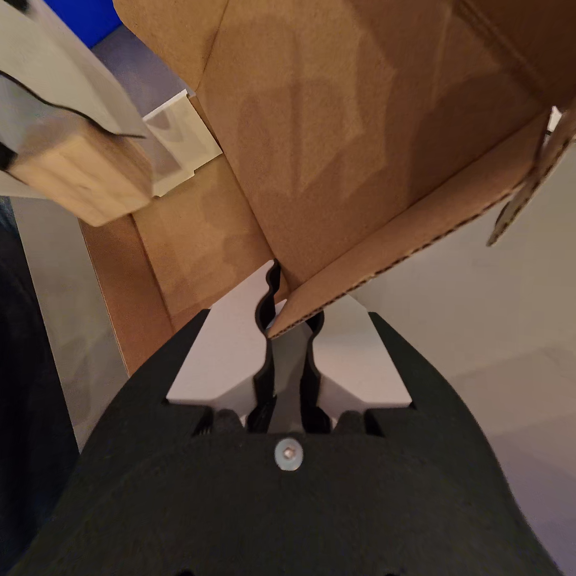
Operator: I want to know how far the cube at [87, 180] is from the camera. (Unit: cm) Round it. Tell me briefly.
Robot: Estimated at 12 cm.
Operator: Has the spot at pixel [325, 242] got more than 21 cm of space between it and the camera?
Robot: No
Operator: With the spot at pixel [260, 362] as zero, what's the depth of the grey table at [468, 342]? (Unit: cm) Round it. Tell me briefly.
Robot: About 8 cm.
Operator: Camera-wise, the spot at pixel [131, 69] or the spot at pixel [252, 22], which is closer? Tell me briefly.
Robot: the spot at pixel [252, 22]
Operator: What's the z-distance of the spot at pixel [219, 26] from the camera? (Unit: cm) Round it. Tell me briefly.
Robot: 13 cm, roughly.
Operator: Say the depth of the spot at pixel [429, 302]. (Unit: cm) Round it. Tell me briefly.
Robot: Roughly 16 cm.
